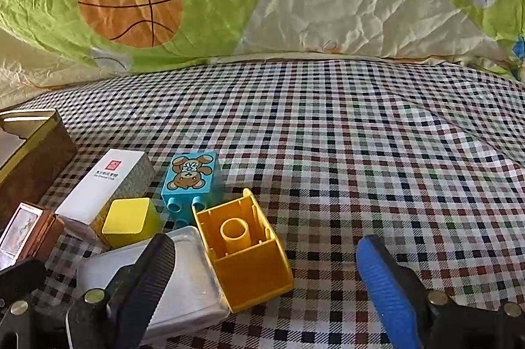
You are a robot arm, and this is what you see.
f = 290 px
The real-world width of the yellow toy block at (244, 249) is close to 0.031 m.
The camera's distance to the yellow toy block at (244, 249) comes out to 0.127 m.
